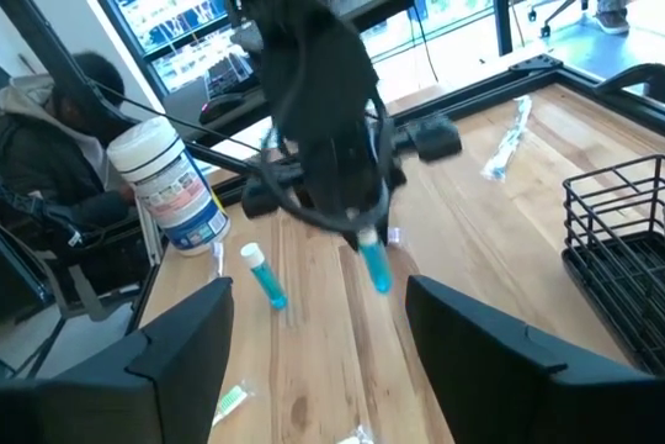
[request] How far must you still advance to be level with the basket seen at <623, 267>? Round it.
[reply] Approximately 22 centimeters
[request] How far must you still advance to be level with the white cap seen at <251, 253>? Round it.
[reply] Approximately 32 centimeters
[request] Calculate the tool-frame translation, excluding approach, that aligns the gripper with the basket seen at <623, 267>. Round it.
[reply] Right by 29 centimeters, then down by 11 centimeters
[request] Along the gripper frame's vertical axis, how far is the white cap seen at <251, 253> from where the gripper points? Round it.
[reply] Down by 14 centimeters
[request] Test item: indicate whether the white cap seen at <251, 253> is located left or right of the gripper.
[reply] Left
